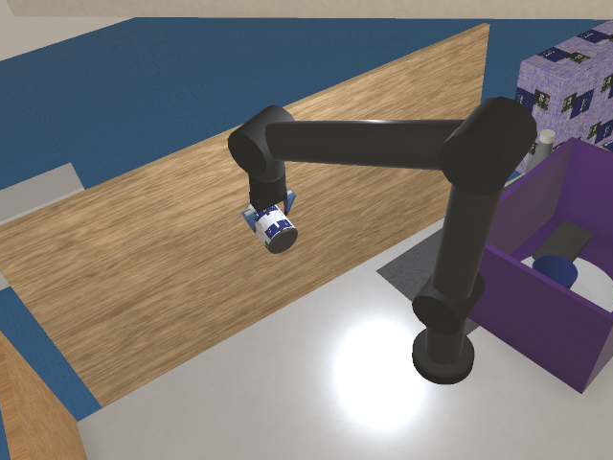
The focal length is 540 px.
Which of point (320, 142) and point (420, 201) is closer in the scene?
point (320, 142)

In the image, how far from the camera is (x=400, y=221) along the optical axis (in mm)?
1867

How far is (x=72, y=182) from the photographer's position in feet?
8.37

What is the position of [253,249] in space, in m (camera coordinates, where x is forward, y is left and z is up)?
(1.559, 0.152, -0.056)

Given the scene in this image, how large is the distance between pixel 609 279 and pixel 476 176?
2.115 ft

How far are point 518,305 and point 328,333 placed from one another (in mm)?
387

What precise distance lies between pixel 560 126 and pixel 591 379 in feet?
5.83

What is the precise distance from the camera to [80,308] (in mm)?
1350

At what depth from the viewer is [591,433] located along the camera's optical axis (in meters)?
0.93

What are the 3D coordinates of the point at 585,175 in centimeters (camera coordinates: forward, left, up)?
(119.1, -61.7, 11.9)

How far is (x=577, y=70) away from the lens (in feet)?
7.62

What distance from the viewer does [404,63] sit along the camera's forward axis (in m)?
1.47

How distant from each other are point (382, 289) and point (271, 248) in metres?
0.28

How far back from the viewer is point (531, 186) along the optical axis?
1.12 metres

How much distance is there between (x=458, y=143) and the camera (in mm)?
662

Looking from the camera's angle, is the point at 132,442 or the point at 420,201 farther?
the point at 420,201

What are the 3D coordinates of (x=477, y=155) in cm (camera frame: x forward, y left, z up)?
(65.6, -20.7, 9.0)

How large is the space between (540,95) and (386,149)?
1.97 metres

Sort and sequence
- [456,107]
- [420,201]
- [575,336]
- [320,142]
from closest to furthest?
[320,142]
[575,336]
[456,107]
[420,201]

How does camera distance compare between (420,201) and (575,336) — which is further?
(420,201)

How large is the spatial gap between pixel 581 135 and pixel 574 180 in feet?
5.28

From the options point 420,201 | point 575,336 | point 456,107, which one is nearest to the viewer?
point 575,336

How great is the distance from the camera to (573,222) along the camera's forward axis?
1.28 meters
